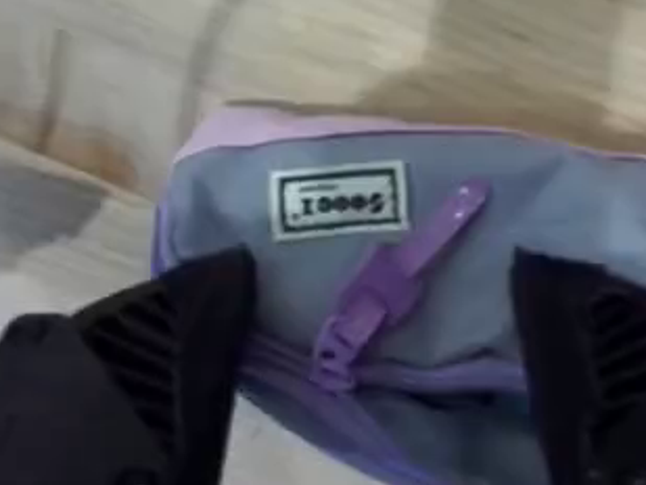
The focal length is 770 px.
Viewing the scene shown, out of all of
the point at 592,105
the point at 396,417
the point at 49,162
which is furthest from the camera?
the point at 49,162

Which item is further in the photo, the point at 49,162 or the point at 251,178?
the point at 49,162

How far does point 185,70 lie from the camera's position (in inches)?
10.40

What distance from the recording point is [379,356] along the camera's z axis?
212 mm

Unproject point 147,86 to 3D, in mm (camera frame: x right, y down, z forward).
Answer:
(-60, -54, 268)

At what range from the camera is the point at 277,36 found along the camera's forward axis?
256 millimetres

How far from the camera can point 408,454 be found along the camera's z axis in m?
0.21

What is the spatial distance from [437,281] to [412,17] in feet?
0.30

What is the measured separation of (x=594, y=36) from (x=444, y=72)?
0.05m

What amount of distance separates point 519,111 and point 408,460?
120mm

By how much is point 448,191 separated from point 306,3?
0.270ft

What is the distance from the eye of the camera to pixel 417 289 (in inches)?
8.48

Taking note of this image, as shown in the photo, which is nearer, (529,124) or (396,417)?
(396,417)

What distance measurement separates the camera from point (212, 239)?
0.23 meters

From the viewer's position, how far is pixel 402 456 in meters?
0.21

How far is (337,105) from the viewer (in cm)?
26.0

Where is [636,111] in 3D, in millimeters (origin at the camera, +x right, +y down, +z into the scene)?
(104, -43, 246)

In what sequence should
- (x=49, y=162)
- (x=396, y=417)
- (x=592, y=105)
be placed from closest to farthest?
(x=396, y=417), (x=592, y=105), (x=49, y=162)

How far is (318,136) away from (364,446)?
0.09 metres

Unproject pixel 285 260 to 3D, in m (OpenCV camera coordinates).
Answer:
(-0.010, 0.005, 0.221)

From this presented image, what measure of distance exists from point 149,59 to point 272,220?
0.08 m

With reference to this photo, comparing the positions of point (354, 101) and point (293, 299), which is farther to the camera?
point (354, 101)

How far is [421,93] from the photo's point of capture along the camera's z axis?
25.5 centimetres
